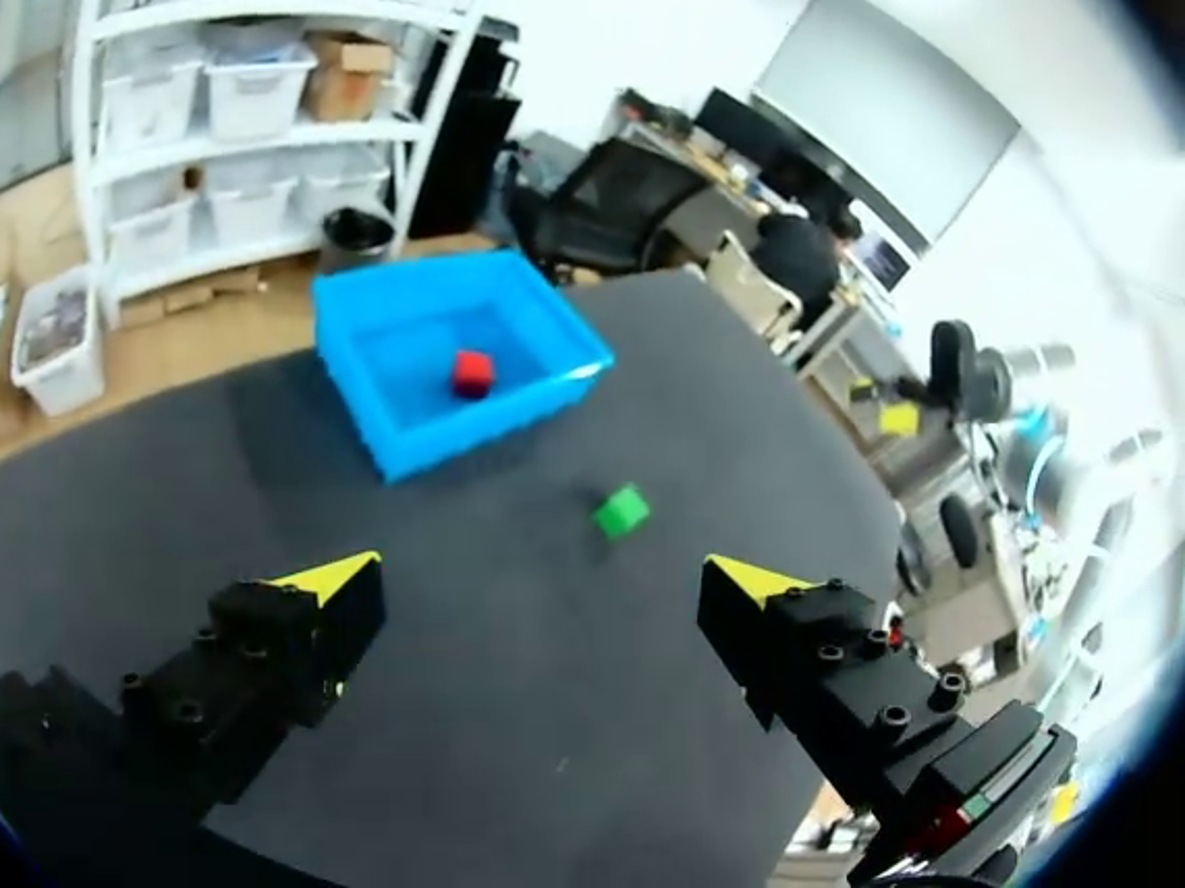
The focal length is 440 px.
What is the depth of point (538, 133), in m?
1.875
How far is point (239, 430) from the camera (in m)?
0.282
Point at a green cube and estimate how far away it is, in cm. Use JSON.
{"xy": [621, 507], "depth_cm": 35.7}
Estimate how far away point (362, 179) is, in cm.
124.5
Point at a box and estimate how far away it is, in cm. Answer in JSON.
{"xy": [403, 432], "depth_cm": 26.9}
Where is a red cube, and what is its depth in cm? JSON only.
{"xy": [472, 370], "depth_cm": 38.0}
